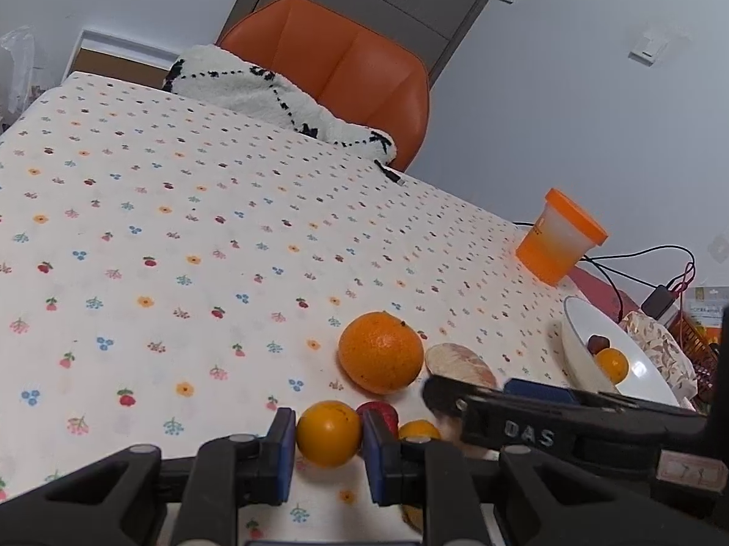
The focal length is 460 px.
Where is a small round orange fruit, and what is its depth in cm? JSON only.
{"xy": [382, 354], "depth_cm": 21.5}
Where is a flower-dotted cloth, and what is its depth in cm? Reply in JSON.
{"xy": [147, 265], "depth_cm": 21.7}
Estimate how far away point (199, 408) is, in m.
0.17
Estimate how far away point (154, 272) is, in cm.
21.6
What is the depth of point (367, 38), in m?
0.89
